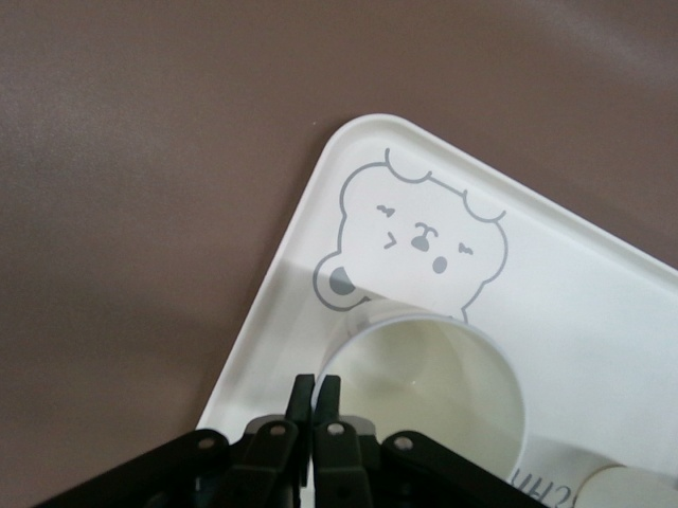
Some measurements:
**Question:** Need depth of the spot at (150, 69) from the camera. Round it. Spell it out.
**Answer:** twenty centimetres

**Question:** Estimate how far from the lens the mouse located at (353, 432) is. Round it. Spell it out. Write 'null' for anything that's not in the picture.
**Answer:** null

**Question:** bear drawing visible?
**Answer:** yes

